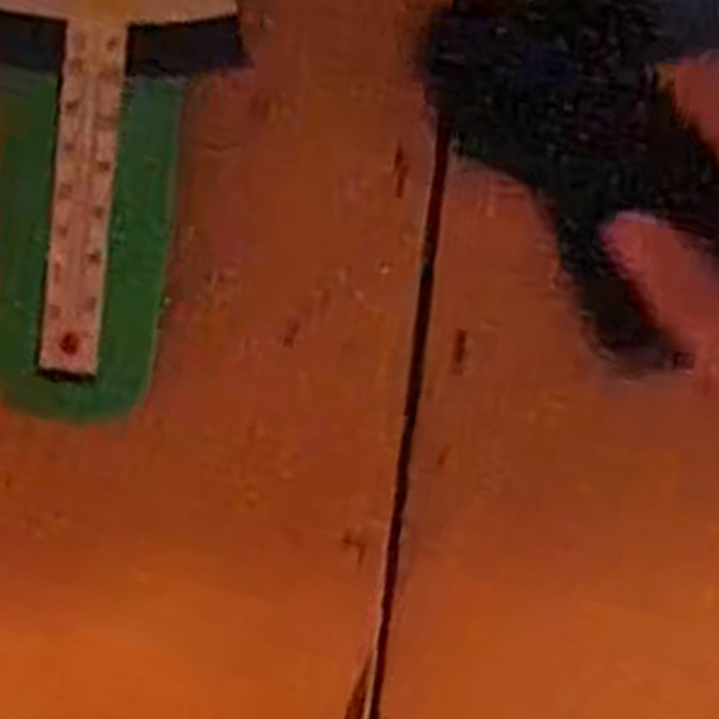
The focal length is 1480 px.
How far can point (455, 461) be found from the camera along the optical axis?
368 mm

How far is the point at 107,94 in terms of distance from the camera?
0.336 metres

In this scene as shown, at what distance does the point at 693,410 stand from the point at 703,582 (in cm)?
4.5

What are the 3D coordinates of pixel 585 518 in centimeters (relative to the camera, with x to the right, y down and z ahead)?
(5.5, 3.8, 36.5)

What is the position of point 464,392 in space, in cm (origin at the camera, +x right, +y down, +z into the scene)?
(2.5, 0.8, 36.2)

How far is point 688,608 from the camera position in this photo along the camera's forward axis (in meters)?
0.369

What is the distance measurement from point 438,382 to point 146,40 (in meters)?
0.108

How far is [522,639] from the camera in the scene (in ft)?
1.239

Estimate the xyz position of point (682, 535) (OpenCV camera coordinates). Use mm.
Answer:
(77, 42, 359)

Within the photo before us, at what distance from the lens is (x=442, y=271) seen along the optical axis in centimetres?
35.3

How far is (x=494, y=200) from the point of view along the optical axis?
1.137 feet

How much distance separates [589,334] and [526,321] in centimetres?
1.5

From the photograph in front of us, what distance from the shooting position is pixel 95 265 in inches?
13.64

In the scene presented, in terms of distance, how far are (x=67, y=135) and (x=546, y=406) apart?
0.130 metres

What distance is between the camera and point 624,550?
14.40 inches

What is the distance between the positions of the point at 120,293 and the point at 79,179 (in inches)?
1.15

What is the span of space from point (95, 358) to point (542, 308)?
0.107 m

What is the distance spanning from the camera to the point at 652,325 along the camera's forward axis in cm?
34.3
